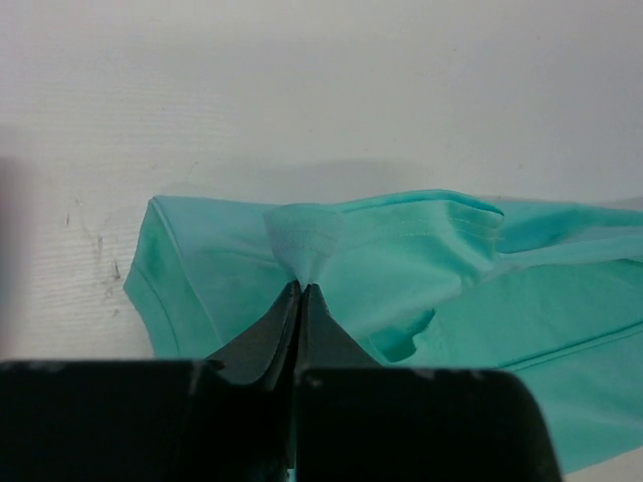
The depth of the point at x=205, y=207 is 257 millimeters.
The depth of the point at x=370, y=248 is 215 millimeters.
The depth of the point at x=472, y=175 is 329 millimeters.
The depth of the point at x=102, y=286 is 240 millimeters.
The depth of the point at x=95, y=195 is 243 millimeters.
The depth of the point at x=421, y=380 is 32 millimeters.
